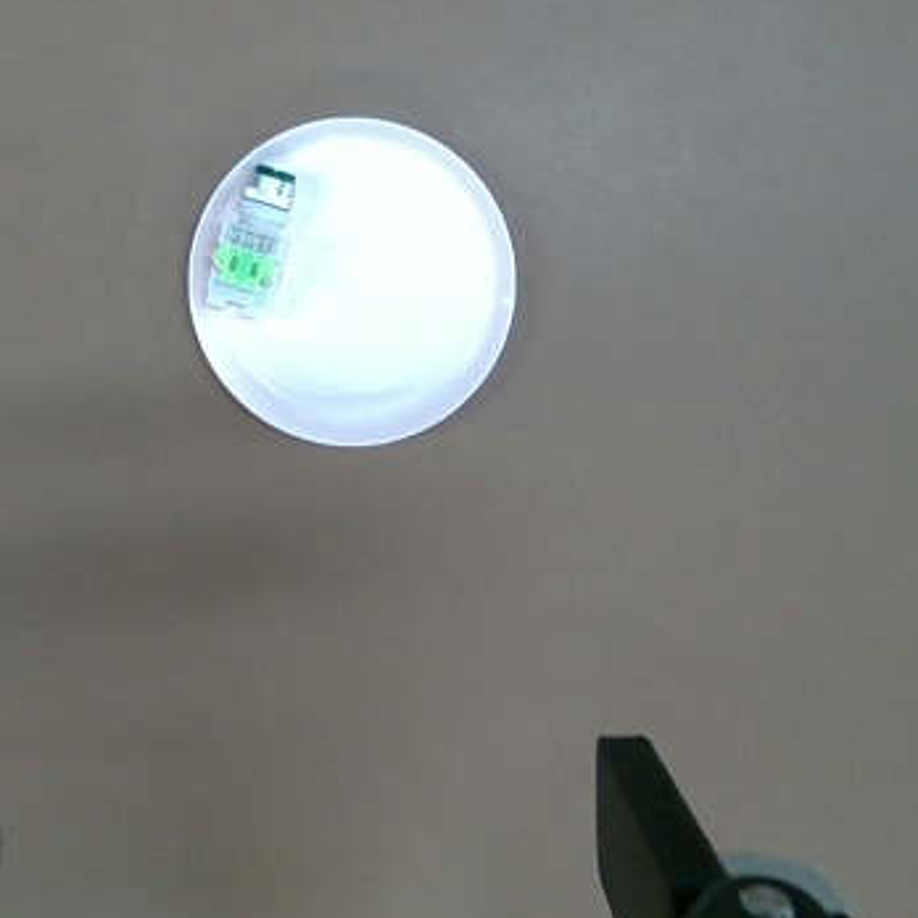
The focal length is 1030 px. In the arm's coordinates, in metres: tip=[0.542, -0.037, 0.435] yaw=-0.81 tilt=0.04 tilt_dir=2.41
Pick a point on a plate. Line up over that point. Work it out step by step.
Plate: at (386, 328)
Going straight down, the gripper lands at: (371, 399)
Error right in the image ≈ 0.010 m
Error up in the image ≈ 0.042 m
Image right, in the arm's axes = (cos(yaw), sin(yaw)) = (cos(-0.81), sin(-0.81)) = (0.689, -0.724)
Image up, in the arm's axes = (-sin(yaw), cos(yaw)) = (0.724, 0.689)
Move = error right × image right + error up × image up = 0.010 × (0.689, -0.724) + 0.042 × (0.724, 0.689) = (0.037, 0.022) m
New position = tip + move = (0.542, -0.037) + (0.037, 0.022) = (0.579, -0.015) m
Distance to move = √(0.037² + 0.022²) = 0.043 m
Lined up before moving (within 0.02 m)? 0.043 ≥ 0.02, so no
